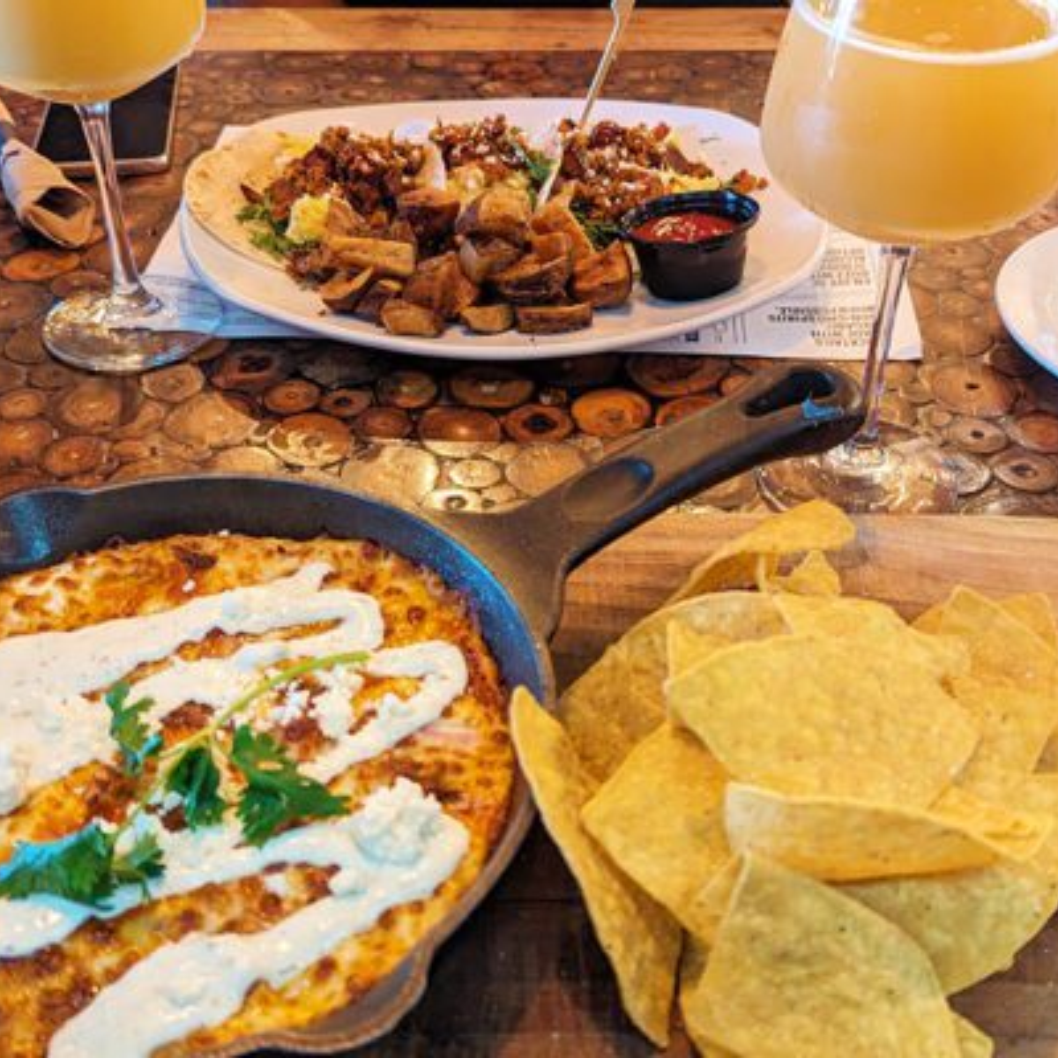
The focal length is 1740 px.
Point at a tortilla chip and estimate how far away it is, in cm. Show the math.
Pixel: (596, 874)
Edge pixels: (517, 689), (667, 1043)
Size in pixels = √((667 − 517)² + (1043 − 689)²) = 384 px
Real size ≈ 8.5 cm
Depth = focal length × real size ÷ size in pixels = 1740 × 8.5 ÷ 384 = 38.5 cm
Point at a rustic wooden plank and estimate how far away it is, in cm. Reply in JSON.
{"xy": [892, 577], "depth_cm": 49.9}
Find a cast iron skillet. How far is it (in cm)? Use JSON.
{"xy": [236, 503], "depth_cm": 47.3}
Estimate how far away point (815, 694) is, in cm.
39.8
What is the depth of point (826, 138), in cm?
48.7
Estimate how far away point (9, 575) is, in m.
0.46
